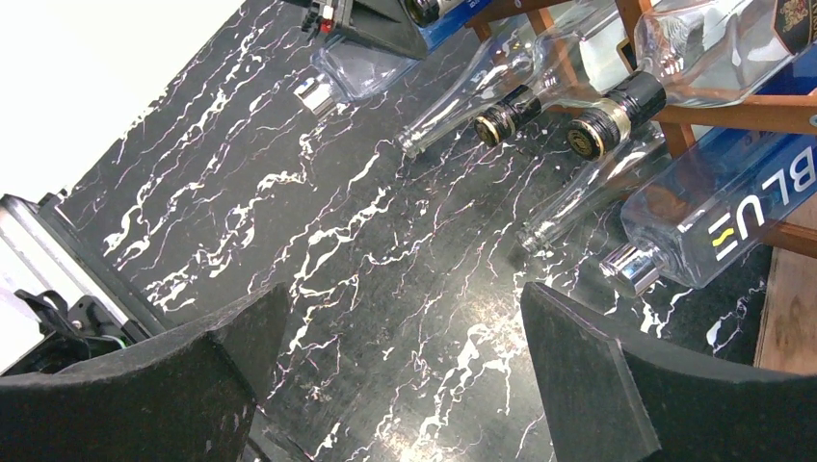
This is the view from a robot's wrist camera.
Q: How far ahead along the tool axis is the bottle at (698,216) from the TCP?
A: 9.7 cm
Q: Is the silver cap at (628,267) less than 14 cm away from the gripper tips or not? True or false?
A: false
Q: Compared with the jaws, is the wooden board at (787,342) on the left or the right?
A: right
Q: To get my fingers lined up with the bottle at (698,216), which way and how far do I move sideways?
A: right 19.0 cm
Q: How far does the TCP still need to travel forward to reach the level of the wooden board at (787,342)?
A: 8.3 cm
